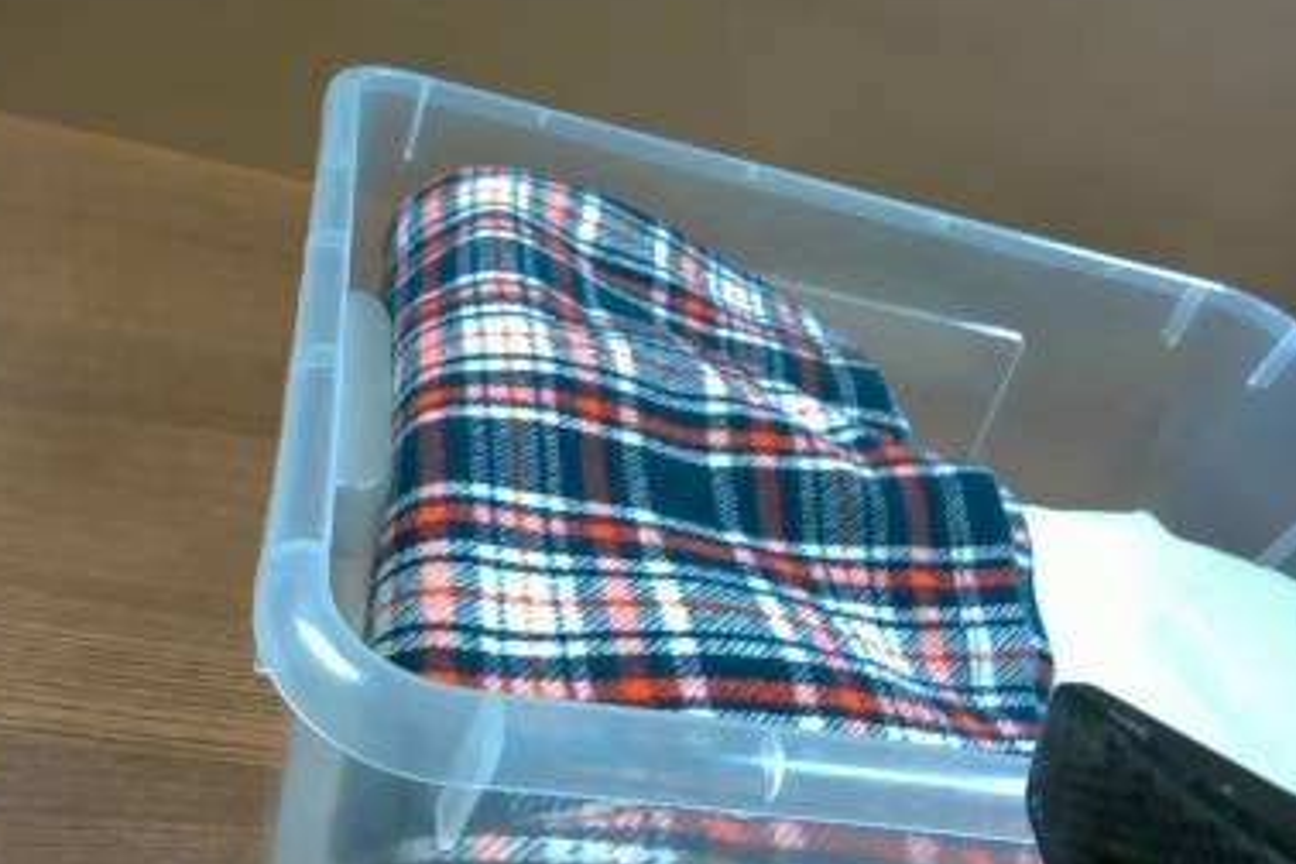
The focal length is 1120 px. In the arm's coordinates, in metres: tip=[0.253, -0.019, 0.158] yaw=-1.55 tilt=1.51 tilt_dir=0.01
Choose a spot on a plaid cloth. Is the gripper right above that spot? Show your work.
Plaid cloth: pixel (680, 543)
Spot straight below the gripper: below the image
Error right in the image ~ 0.061 m
Error up in the image ~ 0.127 m
Image right, in the arm's axes = (cos(yaw), sin(yaw)) = (cos(-1.55), sin(-1.55)) = (0.021, -1.000)
Image up, in the arm's axes = (-sin(yaw), cos(yaw)) = (1.000, 0.021)
Move = error right * image right + error up * image up = 0.061 * (0.021, -1.000) + 0.127 * (1.000, 0.021) = (0.128, -0.058) m
Goal = tip + move = (0.253, -0.019) + (0.128, -0.058) = (0.381, -0.077) m
Distance to move = sqrt(0.128**2 + (-0.058)**2) = 0.141 m
Lined up (within 0.02 m)? 0.141 >= 0.02, so no
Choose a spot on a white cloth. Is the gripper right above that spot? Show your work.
White cloth: pixel (1191, 629)
Spot straight below the gripper: below the image
Error right in the image ~ 0.256 m
Error up in the image ~ 0.194 m
Image right, in the arm's axes = (cos(yaw), sin(yaw)) = (cos(-1.55), sin(-1.55)) = (0.021, -1.000)
Image up, in the arm's axes = (-sin(yaw), cos(yaw)) = (1.000, 0.021)
Move = error right * image right + error up * image up = 0.256 * (0.021, -1.000) + 0.194 * (1.000, 0.021) = (0.199, -0.252) m
Goal = tip + move = (0.253, -0.019) + (0.199, -0.252) = (0.452, -0.271) m
Distance to move = sqrt(0.199**2 + (-0.252)**2) = 0.321 m
Lined up (within 0.02 m)? 0.321 >= 0.02, so no
